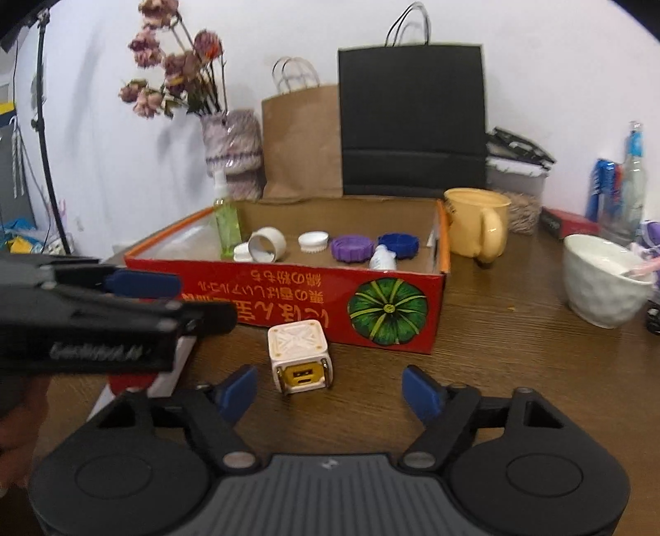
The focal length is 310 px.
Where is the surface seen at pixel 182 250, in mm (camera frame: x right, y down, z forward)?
(-168, -53, 317)

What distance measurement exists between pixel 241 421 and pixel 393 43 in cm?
63.3

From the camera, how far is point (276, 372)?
0.194m

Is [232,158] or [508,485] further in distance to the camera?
[232,158]

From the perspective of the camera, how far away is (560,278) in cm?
31.8

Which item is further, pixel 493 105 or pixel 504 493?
pixel 493 105

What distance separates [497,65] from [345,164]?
374mm

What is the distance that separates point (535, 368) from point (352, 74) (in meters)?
0.515

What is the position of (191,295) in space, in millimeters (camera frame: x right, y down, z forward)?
(-136, -2, 278)

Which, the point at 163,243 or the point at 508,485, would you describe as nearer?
the point at 508,485

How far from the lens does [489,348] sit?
23.1 cm

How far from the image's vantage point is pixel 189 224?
38.7cm

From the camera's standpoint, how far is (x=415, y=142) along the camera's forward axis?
0.450 metres

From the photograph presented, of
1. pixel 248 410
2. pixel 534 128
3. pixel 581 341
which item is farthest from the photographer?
pixel 534 128

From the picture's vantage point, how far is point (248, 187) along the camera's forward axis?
0.654 meters

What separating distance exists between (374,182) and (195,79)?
42.9 centimetres

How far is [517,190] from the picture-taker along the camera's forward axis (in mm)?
425

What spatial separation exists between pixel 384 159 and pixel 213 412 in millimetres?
506

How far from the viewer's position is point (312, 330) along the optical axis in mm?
219

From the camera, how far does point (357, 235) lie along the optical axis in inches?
15.84

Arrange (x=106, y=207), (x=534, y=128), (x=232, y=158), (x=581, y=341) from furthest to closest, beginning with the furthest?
(x=106, y=207) > (x=232, y=158) > (x=534, y=128) > (x=581, y=341)

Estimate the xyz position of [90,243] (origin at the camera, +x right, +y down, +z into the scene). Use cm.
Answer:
(-130.9, -29.3, 127.3)

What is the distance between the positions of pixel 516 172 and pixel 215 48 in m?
0.549
